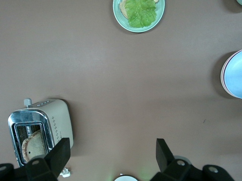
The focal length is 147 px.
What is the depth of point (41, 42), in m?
0.628
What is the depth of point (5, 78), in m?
0.666
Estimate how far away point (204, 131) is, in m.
0.659
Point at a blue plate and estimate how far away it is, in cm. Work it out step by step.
Position in the image: (234, 75)
Opposite edges: (232, 56), (232, 94)
Size in the image = 94 − 56 = 38 px
Physical size ≈ 15.0 cm
Distance = focal length × physical size ÷ size in the image = 147 × 15.0 ÷ 38 = 58.0 cm
